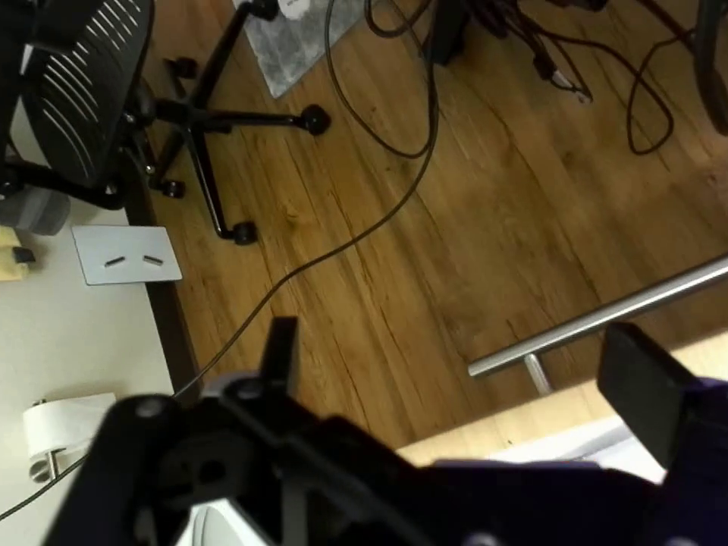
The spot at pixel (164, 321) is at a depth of 1639 mm.
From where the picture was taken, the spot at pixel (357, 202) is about 1327 mm away.
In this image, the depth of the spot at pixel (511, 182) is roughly 1102 mm.
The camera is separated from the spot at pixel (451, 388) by 1173 mm.
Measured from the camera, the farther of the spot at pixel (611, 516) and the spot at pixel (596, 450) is the spot at pixel (596, 450).
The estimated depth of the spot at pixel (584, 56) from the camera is 1025 mm.
